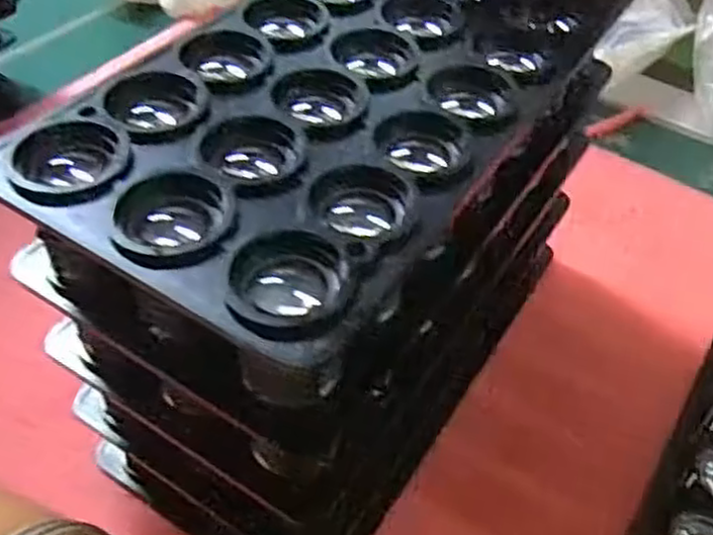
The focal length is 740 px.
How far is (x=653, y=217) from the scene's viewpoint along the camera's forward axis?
0.372m

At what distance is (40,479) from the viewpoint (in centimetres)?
50.1

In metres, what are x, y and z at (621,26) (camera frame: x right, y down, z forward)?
(0.164, -0.149, 0.441)

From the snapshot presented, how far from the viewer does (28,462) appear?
494mm

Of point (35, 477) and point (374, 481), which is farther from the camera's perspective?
point (35, 477)

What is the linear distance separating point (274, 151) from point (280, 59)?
4.1 cm

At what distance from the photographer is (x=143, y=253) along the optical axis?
15.8 cm

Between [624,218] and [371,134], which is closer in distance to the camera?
[371,134]

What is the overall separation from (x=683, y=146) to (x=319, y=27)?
0.289 metres

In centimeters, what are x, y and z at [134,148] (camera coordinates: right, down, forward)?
(-5.3, -2.9, 18.0)

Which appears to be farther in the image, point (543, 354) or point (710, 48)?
point (710, 48)

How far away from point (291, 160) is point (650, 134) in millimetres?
322

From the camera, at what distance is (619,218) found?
0.368 metres

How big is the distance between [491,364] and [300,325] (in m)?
0.174

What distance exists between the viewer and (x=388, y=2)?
0.233 meters

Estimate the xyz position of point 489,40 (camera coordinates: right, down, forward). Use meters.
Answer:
(0.041, -0.069, 0.220)

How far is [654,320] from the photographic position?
33.0 cm

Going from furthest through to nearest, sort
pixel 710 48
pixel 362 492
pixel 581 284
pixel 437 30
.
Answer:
1. pixel 710 48
2. pixel 581 284
3. pixel 362 492
4. pixel 437 30

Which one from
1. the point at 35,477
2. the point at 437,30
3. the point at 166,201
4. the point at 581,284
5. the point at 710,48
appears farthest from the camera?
the point at 35,477

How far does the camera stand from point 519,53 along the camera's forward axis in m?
0.218

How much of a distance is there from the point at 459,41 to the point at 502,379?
145mm

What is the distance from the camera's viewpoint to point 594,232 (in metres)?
0.359

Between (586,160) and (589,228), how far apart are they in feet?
0.183
